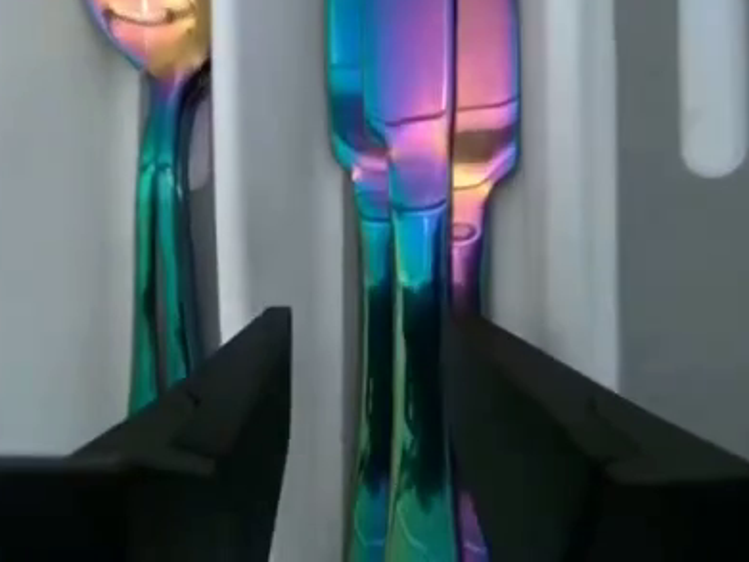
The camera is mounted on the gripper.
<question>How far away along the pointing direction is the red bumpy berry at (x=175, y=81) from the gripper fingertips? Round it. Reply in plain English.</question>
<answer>I don't see the red bumpy berry anywhere in the frame.</answer>
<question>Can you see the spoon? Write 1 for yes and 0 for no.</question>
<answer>1</answer>
